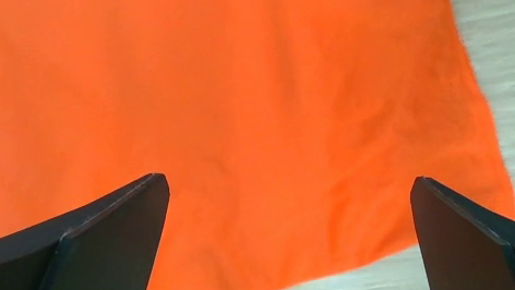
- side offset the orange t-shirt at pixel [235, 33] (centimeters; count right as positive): -5
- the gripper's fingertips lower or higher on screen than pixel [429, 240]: higher
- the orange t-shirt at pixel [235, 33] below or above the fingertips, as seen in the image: above
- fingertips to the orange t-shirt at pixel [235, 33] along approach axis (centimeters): 24
